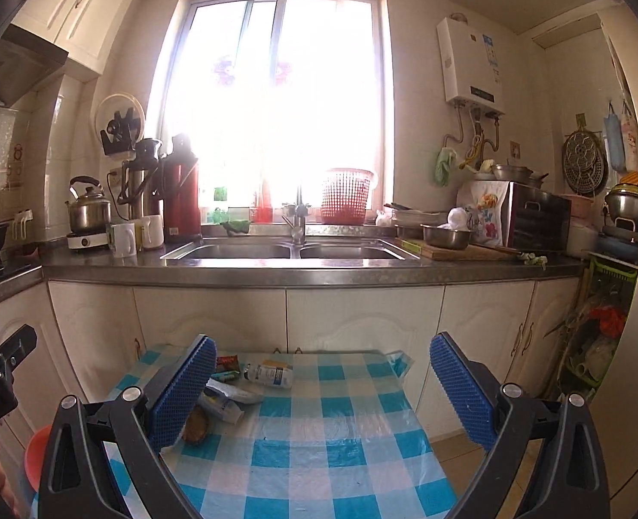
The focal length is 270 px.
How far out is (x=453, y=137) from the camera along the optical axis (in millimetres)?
1052

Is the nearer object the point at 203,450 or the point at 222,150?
the point at 203,450

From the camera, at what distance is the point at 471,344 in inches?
26.84

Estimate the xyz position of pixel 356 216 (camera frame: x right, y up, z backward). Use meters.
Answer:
(0.154, 0.177, -1.064)

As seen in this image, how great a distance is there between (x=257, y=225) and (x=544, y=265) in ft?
3.604

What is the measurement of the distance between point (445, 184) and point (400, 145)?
267mm

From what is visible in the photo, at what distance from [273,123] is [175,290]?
2.955 feet

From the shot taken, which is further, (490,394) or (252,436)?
(252,436)

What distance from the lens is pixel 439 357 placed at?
9.9 centimetres

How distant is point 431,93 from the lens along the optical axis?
1.003 meters

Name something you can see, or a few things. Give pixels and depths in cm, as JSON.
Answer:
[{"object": "small white bottle", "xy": [269, 374], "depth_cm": 46.9}]

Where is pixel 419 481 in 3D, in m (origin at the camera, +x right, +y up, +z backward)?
(0.136, -0.305, -0.248)

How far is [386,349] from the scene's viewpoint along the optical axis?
0.651 metres

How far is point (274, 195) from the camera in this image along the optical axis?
3.799 feet

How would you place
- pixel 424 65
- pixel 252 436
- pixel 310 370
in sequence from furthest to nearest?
1. pixel 424 65
2. pixel 310 370
3. pixel 252 436

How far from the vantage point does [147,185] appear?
2.764 ft

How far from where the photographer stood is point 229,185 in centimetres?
111.5

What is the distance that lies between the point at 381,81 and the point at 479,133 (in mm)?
551
